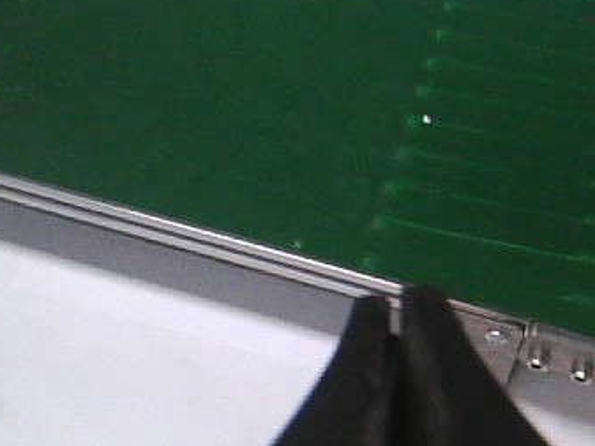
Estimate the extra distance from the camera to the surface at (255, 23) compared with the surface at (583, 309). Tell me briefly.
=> 64 mm, approximately.
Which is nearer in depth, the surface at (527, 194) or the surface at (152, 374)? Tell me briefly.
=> The surface at (527, 194), by the look of it.
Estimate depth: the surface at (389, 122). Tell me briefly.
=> Depth: 327 mm.
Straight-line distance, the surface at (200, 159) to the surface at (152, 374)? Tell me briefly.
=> About 95 mm, straight-line.
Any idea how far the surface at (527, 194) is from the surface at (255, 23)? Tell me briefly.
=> Straight line: 130 mm.
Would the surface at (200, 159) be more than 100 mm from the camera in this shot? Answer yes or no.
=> Yes.
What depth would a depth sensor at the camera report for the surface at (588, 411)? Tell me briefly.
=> Approximately 342 mm.
